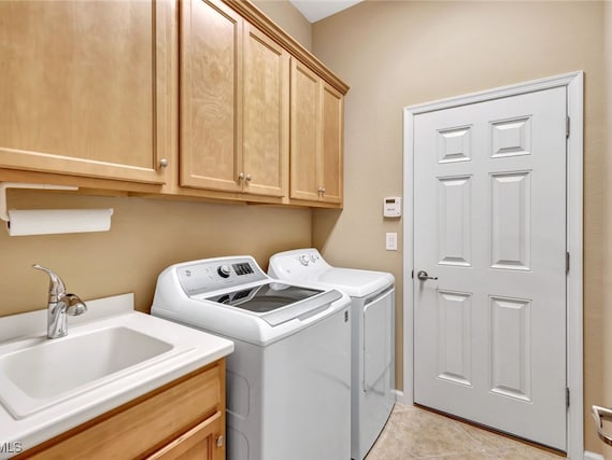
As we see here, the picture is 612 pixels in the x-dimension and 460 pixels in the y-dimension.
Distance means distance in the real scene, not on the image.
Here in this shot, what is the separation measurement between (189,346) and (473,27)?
2.44m

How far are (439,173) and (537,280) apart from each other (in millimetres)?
844

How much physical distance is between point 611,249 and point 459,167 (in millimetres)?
855

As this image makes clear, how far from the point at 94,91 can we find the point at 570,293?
7.93ft

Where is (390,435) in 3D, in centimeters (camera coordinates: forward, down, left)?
(202, 126, -52)

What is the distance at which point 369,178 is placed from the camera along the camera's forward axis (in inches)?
97.2

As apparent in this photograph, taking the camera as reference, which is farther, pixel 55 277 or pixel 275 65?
pixel 275 65

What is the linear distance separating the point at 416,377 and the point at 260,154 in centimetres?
185

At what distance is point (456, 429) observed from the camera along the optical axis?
6.89ft

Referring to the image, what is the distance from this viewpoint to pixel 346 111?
2.57 m

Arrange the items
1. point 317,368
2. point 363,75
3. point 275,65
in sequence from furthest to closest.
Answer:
1. point 363,75
2. point 275,65
3. point 317,368

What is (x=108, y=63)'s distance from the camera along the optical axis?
3.29ft

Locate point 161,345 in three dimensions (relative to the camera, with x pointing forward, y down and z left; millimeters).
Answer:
(1095, 396, 497)

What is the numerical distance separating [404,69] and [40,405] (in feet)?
8.47

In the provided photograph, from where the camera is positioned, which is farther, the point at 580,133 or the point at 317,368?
the point at 580,133

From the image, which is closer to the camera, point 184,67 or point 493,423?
point 184,67

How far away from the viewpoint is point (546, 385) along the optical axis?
193cm

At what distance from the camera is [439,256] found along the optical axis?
2.22 meters

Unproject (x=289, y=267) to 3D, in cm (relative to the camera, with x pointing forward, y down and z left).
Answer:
(214, 25, 11)

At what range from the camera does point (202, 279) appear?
5.07 ft

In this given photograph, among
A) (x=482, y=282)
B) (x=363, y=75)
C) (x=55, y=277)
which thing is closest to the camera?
(x=55, y=277)

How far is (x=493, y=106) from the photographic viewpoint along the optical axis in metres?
2.04

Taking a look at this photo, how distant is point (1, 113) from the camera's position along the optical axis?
2.57 ft
